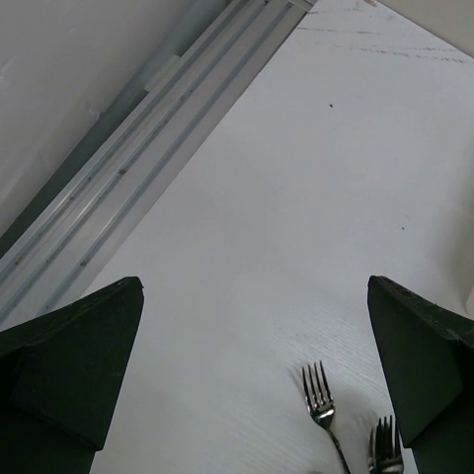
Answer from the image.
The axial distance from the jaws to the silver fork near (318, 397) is 3.6 cm.
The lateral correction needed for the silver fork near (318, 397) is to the right.
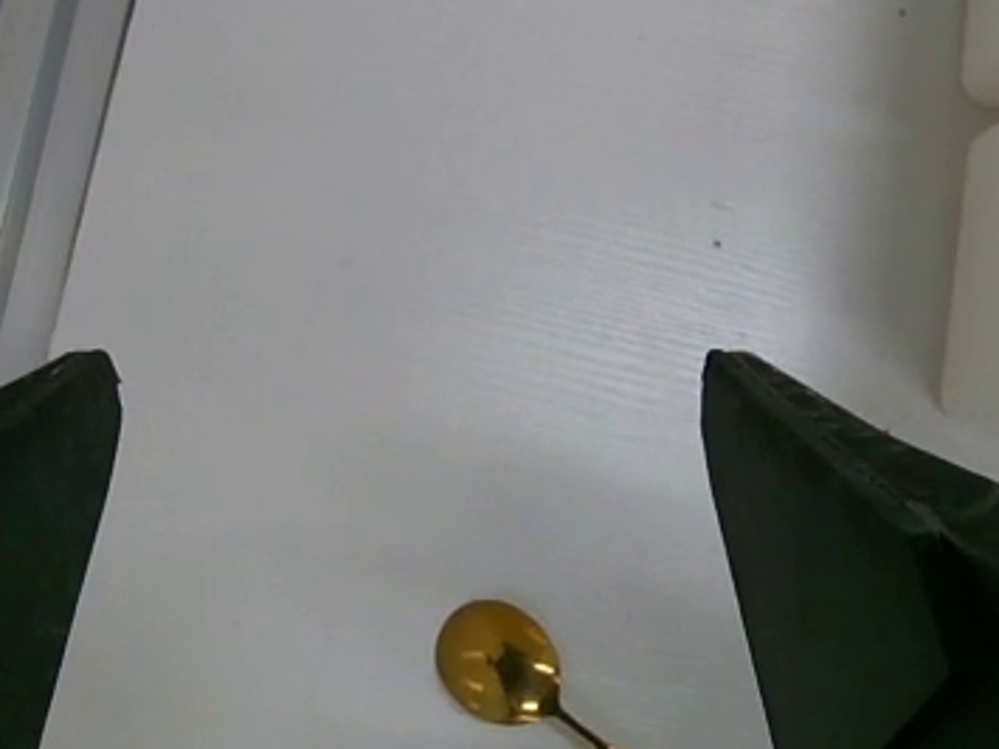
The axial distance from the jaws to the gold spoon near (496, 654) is 6.0 cm.
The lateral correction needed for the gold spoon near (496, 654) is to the right.
